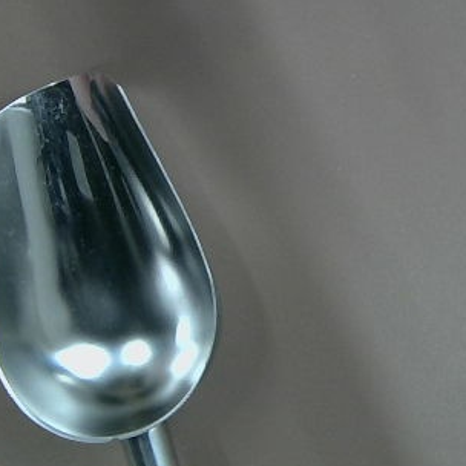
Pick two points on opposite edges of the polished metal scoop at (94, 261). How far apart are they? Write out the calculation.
True size ~ 14.6 cm
Edges: (71, 79), (117, 441)
Size in pixels = sqrt((117 - 71)**2 + (441 - 79)**2) = 365 px
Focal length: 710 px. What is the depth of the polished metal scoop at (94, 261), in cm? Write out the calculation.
Depth = focal length * true size / size in pixels = 710 * 14.6 / 365 = 28.4 cm
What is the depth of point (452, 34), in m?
0.292
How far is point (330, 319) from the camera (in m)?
0.311
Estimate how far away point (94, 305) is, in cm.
29.1
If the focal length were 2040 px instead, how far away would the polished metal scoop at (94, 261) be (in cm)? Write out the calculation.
Depth = focal length * true size / size in pixels = 2040 * 14.6 / 365 = 81.6 cm
